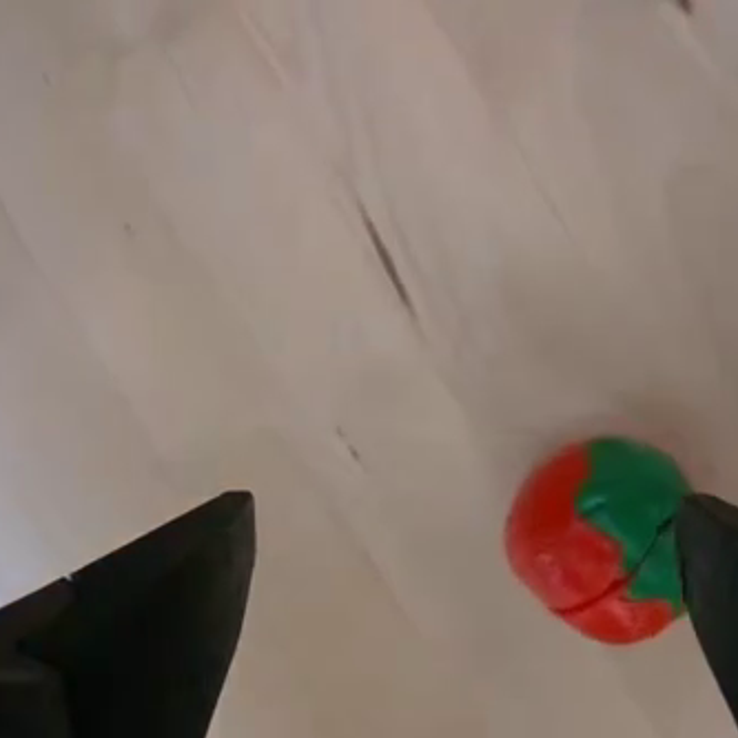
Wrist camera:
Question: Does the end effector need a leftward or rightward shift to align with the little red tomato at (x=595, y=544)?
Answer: Right!

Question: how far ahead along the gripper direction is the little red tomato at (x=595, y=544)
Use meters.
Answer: About 0.030 meters.

